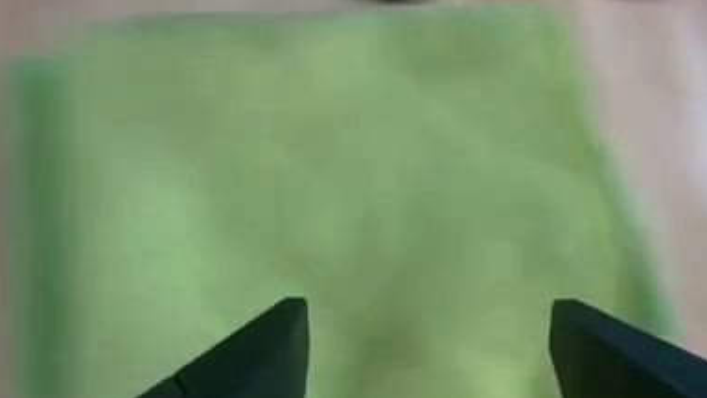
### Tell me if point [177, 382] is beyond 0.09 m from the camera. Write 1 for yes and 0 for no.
0

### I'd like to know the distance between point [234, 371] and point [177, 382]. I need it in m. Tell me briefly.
Approximately 0.007 m.

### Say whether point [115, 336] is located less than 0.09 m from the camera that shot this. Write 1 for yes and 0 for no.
0

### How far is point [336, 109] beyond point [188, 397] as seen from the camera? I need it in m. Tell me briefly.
0.109 m farther.

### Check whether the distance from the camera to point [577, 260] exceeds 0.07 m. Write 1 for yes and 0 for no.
1

